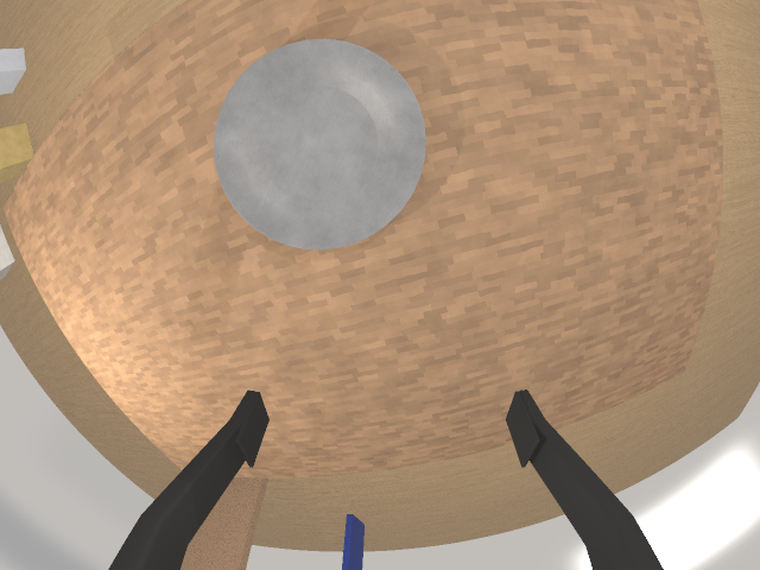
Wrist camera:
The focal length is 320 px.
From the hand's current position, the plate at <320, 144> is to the left.
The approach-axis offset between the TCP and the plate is 28 cm.
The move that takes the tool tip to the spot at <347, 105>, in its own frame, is 4 cm left, 14 cm up and 28 cm forward.
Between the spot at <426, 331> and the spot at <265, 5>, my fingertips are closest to the spot at <426, 331>.
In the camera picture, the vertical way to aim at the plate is up.
